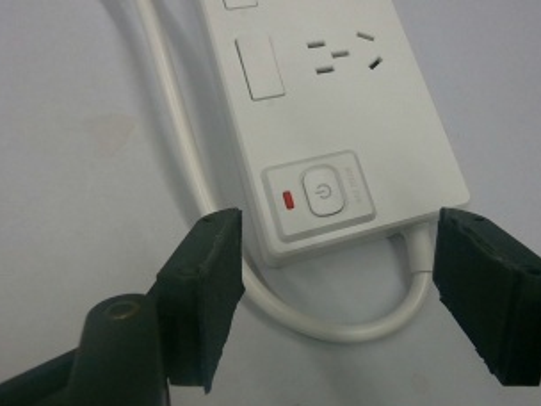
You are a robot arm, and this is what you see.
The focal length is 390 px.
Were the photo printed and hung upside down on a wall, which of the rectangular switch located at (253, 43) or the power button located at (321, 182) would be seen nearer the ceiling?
the power button
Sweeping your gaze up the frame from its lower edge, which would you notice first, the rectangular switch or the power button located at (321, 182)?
the power button
